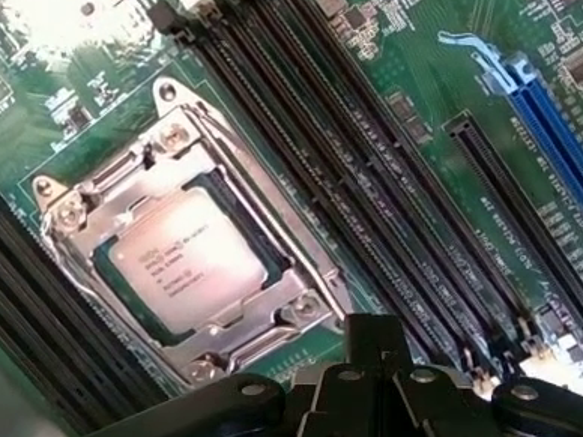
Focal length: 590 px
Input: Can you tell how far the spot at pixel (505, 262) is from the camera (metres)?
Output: Maybe 0.187 m.
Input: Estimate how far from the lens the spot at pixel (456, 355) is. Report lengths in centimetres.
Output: The spot at pixel (456, 355) sits about 19.7 cm away.
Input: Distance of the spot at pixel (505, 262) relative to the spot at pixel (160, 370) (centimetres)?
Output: Somewhere around 12.9 cm.
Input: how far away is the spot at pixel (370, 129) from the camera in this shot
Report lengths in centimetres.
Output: Close to 17.8 cm.
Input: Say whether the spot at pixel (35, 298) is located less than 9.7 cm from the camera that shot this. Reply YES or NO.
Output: NO
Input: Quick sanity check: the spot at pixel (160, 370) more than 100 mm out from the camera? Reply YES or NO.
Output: YES
